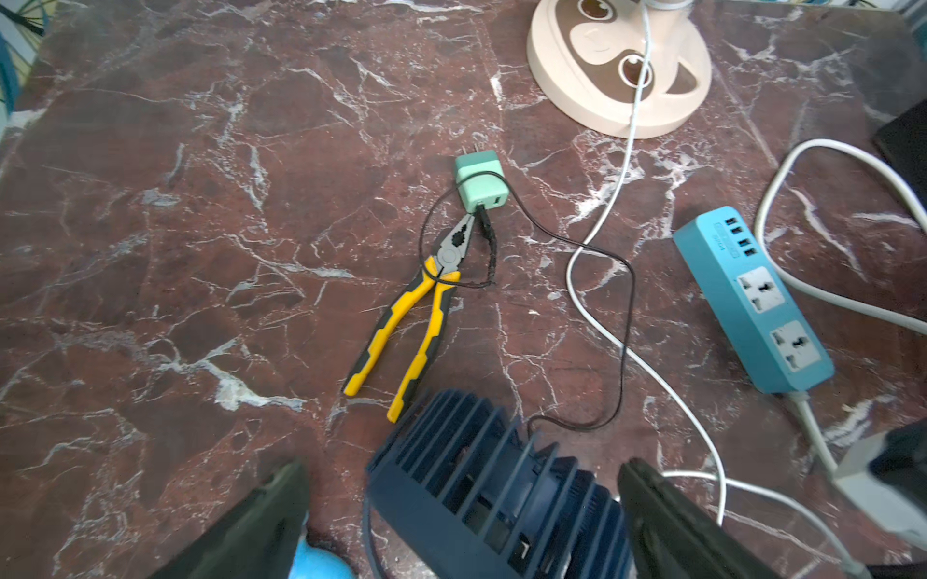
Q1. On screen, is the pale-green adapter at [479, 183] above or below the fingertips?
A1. Above

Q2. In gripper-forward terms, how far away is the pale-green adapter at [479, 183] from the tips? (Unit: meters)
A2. 0.243 m

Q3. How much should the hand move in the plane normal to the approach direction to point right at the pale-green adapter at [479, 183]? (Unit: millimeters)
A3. 16 mm to the right; 34 mm up

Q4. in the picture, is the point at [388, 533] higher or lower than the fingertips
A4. Lower

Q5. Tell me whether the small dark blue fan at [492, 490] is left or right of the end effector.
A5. Right

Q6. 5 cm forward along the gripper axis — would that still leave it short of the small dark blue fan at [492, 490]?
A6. No

